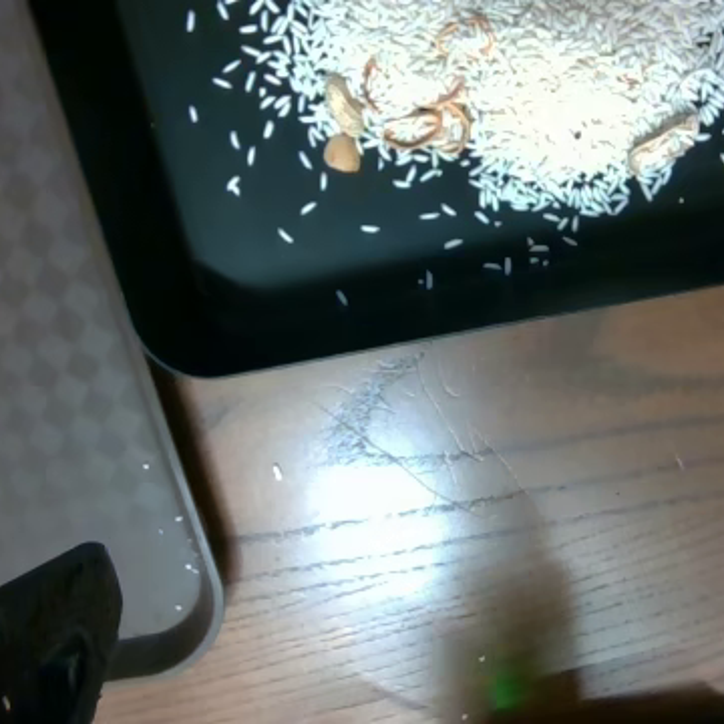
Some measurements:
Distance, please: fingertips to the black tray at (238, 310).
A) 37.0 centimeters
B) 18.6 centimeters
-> B
